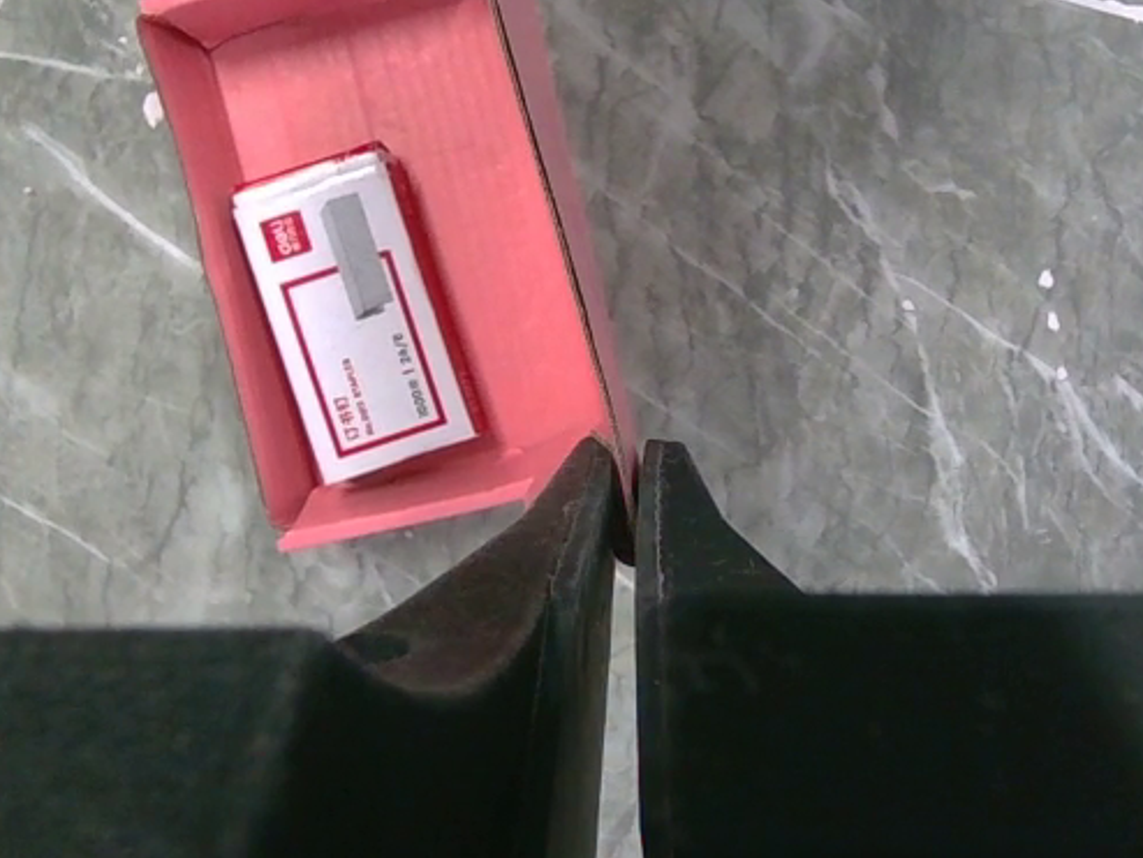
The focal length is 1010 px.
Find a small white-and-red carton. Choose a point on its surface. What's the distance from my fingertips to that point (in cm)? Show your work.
Where the fingertips would meet: pixel (634, 466), depth ≈ 14.9 cm
Small white-and-red carton: pixel (325, 218), depth ≈ 23.1 cm
Ahead = object depth - fingertip depth = 23.1 - 14.9 = 8.2 cm
Right of the fingertips ≈ -7.5 cm
Down from the fingertips ≈ -4.7 cm
Distance = √(ahead² + right² + down²) = √(8.2² + (-7.5)² + (-4.7)²) = 12.1 cm
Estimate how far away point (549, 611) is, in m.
0.082
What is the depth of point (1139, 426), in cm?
25.5
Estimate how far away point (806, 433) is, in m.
0.254
